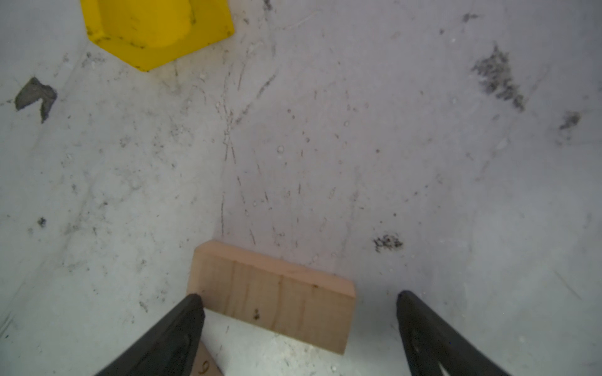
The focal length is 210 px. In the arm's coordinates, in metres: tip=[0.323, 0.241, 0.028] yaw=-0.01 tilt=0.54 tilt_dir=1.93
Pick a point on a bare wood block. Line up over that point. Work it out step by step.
Bare wood block: pixel (299, 302)
Going straight down, the gripper lands at: (295, 302)
Offset right in the picture ≈ 0.003 m
Offset up in the picture ≈ 0.002 m
Picture right, in the arm's axes = (cos(yaw), sin(yaw)) = (cos(-0.01), sin(-0.01)) = (1.000, -0.010)
Picture up, in the arm's axes = (-sin(yaw), cos(yaw)) = (0.010, 1.000)
Move = offset right * picture right + offset up * picture up = 0.003 * (1.000, -0.010) + 0.002 * (0.010, 1.000) = (0.003, 0.002) m
Target = tip + move = (0.323, 0.241) + (0.003, 0.002) = (0.326, 0.243) m
Distance to move = sqrt(0.003^2 + 0.002^2) = 0.004 m
Lined up before the move (within 0.02 m)? 0.004 < 0.02, so yes
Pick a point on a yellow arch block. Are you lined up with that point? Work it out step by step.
Yellow arch block: pixel (149, 32)
Going straight down, the gripper lands at: (295, 302)
Offset right in the picture ≈ -0.071 m
Offset up in the picture ≈ 0.119 m
Picture right, in the arm's axes = (cos(yaw), sin(yaw)) = (cos(-0.01), sin(-0.01)) = (1.000, -0.010)
Picture up, in the arm's axes = (-sin(yaw), cos(yaw)) = (0.010, 1.000)
Move = offset right * picture right + offset up * picture up = -0.071 * (1.000, -0.010) + 0.119 * (0.010, 1.000) = (-0.070, 0.120) m
Target = tip + move = (0.323, 0.241) + (-0.070, 0.120) = (0.253, 0.361) m
Distance to move = sqrt((-0.070)^2 + 0.120^2) = 0.139 m
Lined up (within 0.02 m)? 0.139 >= 0.02, so no
